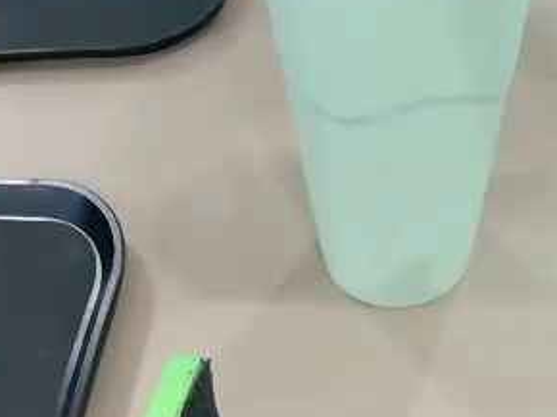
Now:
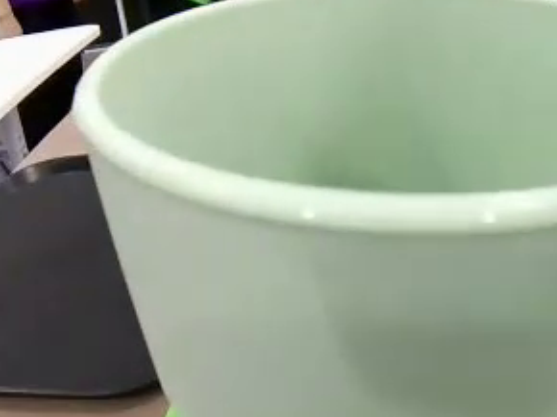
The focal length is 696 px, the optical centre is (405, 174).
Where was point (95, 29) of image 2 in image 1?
out of view
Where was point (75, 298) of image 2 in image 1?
out of view
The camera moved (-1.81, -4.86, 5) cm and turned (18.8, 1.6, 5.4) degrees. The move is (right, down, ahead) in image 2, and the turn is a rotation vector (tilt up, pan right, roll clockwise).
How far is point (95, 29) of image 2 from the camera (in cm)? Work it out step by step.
Match in image 1: out of view, so can't triangulate
Depth by eye: about 129.6 cm
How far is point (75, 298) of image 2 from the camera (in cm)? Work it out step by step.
Match in image 1: out of view, so can't triangulate
Depth by eye: about 44.6 cm
